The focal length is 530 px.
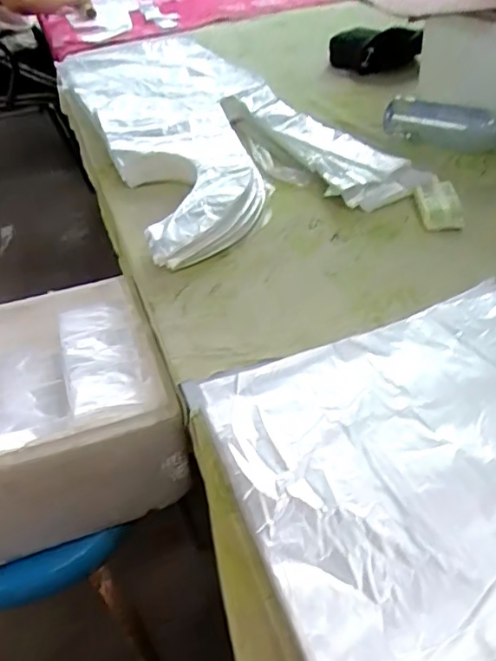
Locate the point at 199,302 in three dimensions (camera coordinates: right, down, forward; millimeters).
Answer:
(-53, -30, 570)

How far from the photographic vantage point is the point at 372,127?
0.87 meters

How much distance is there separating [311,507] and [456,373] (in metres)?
0.17

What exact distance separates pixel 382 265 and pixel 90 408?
34.6 centimetres

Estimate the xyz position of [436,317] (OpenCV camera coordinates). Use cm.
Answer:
(17.2, -1.1, 48.5)

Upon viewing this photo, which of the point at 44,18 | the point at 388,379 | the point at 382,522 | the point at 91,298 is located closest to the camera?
the point at 382,522

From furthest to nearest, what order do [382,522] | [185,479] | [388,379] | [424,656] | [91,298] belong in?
[91,298], [185,479], [388,379], [382,522], [424,656]

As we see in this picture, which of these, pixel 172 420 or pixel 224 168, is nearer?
pixel 172 420

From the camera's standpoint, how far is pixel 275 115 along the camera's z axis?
89.7 cm

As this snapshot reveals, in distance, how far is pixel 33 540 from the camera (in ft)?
1.87

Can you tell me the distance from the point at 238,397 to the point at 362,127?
0.62 metres

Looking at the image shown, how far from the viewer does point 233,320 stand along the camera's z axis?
0.54 meters

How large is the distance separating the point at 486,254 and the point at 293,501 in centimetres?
36.7

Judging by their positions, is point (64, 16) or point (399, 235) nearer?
point (399, 235)

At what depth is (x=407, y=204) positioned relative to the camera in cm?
67.9

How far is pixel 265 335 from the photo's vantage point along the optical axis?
521mm

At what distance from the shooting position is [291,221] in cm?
67.9

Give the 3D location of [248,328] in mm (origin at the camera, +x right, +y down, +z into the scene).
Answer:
(0, -2, 528)

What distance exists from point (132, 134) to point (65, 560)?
2.122 feet

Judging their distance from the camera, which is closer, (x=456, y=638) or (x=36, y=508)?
(x=456, y=638)

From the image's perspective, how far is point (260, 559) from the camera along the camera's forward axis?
351 millimetres

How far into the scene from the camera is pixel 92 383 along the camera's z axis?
0.57 metres

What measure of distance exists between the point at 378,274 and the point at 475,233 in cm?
13.4
